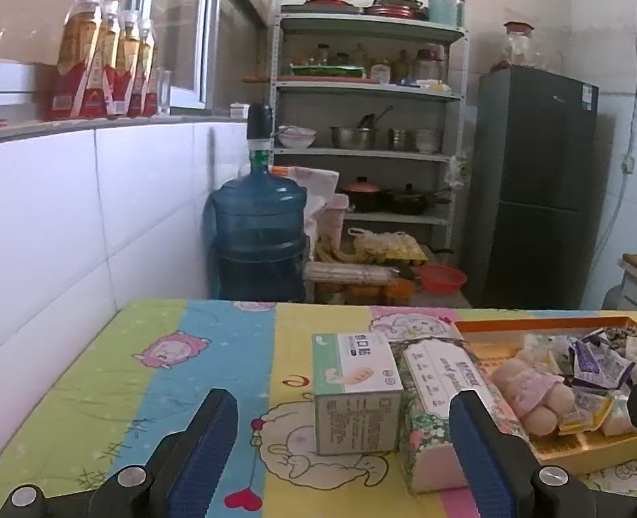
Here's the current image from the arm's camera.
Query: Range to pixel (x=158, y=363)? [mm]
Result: 413 millimeters
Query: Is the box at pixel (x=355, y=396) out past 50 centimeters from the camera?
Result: no
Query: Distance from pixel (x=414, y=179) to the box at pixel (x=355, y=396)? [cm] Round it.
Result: 224 centimeters
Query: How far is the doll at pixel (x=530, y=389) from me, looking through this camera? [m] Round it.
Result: 0.29 meters
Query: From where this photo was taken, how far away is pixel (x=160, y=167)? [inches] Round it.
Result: 29 inches
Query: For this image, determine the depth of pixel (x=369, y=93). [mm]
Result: 2113 millimeters
